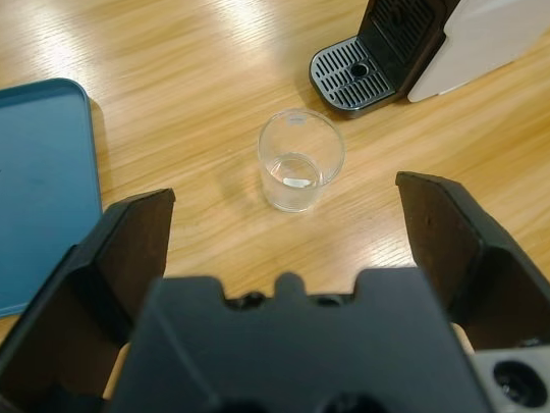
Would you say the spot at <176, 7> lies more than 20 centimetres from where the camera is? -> yes
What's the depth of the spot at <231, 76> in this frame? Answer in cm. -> 35.5 centimetres
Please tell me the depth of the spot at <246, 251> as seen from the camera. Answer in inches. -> 11.7 inches
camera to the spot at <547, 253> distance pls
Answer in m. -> 0.308 metres
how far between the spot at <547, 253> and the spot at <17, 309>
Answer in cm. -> 52.0 centimetres
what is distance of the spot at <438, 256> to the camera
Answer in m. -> 0.093 metres
